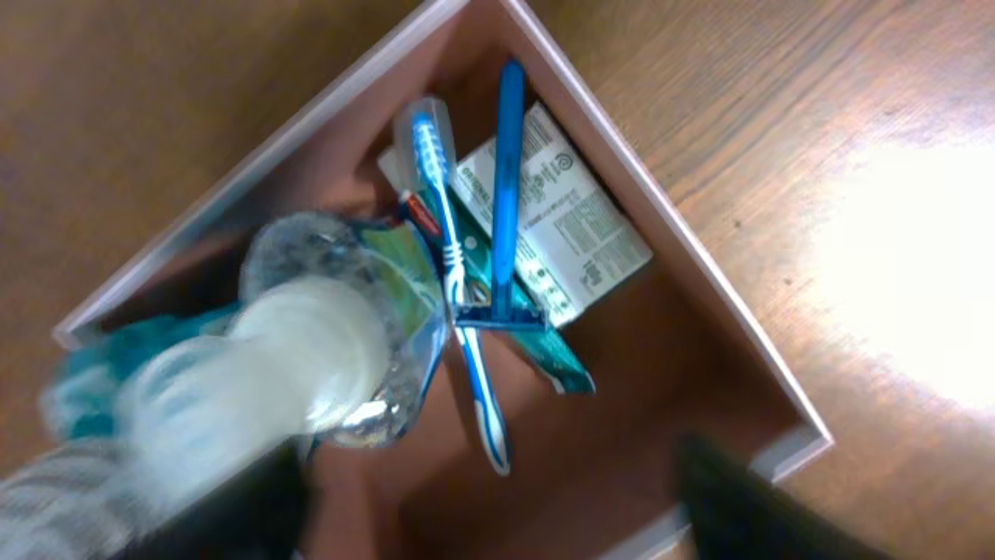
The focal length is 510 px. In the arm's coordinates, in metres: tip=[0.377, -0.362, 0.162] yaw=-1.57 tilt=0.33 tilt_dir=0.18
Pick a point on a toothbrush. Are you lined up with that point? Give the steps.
Toothbrush: at (429, 154)
Spot straight below the gripper: (516, 317)
Error right in the image: about -0.036 m
Error up in the image: about 0.070 m
Image right, in the arm's axes = (cos(yaw), sin(yaw)) = (cos(-1.57), sin(-1.57)) = (0.001, -1.000)
Image up, in the arm's axes = (-sin(yaw), cos(yaw)) = (1.000, 0.001)
Move = error right * image right + error up * image up = -0.036 * (0.001, -1.000) + 0.070 * (1.000, 0.001) = (0.070, 0.036) m
Goal = tip + move = (0.377, -0.362) + (0.070, 0.036) = (0.447, -0.326) m
Length of the move = sqrt(0.070^2 + 0.036^2) = 0.079 m
Lined up (within 0.02 m)? 0.079 >= 0.02, so no
